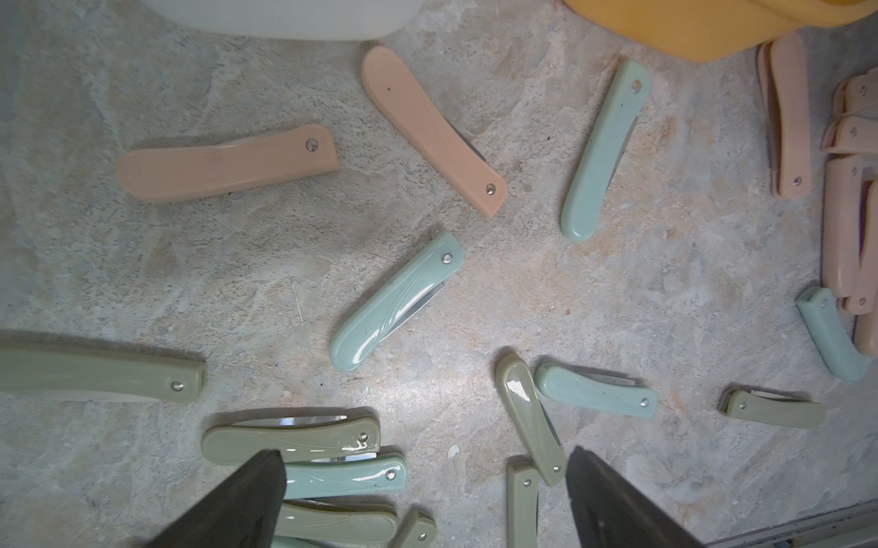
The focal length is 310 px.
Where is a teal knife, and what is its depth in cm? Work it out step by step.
Position in the image: (413, 286)
Edge pixels: (332, 362), (458, 244)
Apparent size = sqrt((458 - 332)^2 + (362 - 244)^2) = 173 px
Physical size ≈ 9.4 cm
Depth = focal length * physical size / apparent size = 310 * 9.4 / 173 = 16.8 cm
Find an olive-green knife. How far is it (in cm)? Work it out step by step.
Position in the image: (178, 377)
Edge pixels: (97, 400), (102, 350)
Apparent size = sqrt((102 - 97)^2 + (400 - 350)^2) = 50 px
Physical size ≈ 2.5 cm
Depth = focal length * physical size / apparent size = 310 * 2.5 / 50 = 15.5 cm
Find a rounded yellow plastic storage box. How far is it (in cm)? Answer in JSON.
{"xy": [699, 31], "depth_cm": 15.4}
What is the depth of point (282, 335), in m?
0.174
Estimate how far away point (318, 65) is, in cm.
15.5
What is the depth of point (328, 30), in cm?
14.2
